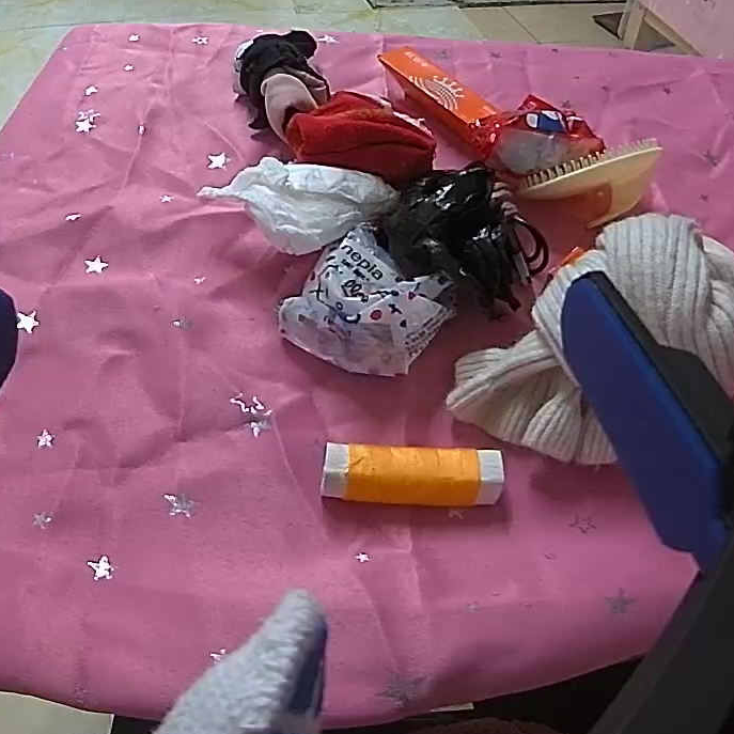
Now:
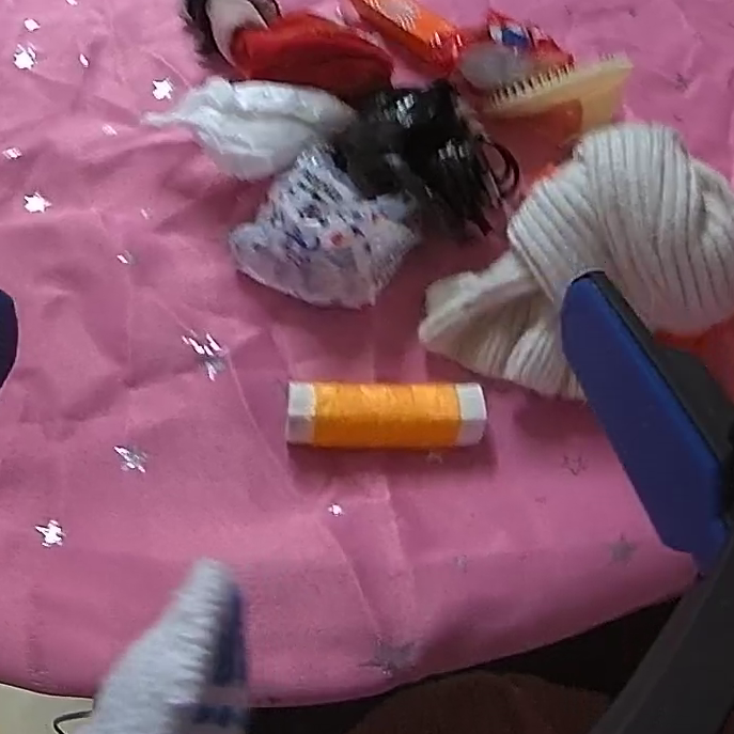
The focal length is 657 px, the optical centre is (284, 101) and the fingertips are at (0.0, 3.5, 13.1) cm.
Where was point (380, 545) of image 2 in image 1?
[402, 591]
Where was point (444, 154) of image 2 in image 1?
[478, 239]
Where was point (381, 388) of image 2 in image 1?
[410, 451]
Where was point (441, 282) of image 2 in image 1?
[470, 356]
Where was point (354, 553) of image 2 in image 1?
[378, 597]
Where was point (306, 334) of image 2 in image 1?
[344, 400]
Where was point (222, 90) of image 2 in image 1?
[275, 169]
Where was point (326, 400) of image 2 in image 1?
[359, 459]
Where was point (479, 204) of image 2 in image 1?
[509, 282]
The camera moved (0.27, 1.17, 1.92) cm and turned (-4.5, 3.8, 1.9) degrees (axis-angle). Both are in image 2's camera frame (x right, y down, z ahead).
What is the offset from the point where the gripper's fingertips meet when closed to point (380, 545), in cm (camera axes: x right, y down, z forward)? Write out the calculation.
Same point in image 1: (402, 591)
Lens distortion: too large to triangulate
Depth by eye ≈ 14.0 cm
Right of the camera ≈ 2.5 cm
Down from the camera ≈ 11.4 cm
From the fingertips = (right, down, depth) − fingertips = (2.5, 11.4, 14.0) − (0.0, 3.5, 13.1) = (2.5, 7.9, 0.9) cm
Would closing now pinch that exact spot? no
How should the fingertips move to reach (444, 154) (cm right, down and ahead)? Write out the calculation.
Same point in image 1: (478, 239)
Lens distortion: too large to triangulate
Depth by eye ≈ 22.0 cm
Right of the camera = (x − centre x) × depth ÷ focal length = (444 − 284) × 22.0 ÷ 657 = 5.4 cm
Down from the camera = (y − centre y) × depth ÷ focal length = (154 − 101) × 22.0 ÷ 657 = 1.8 cm
From the fingertips = (right, down, depth) − fingertips = (5.4, 1.8, 22.0) − (0.0, 3.5, 13.1) = (5.4, -1.7, 8.9) cm
Would closing now pinch that exact spot? no
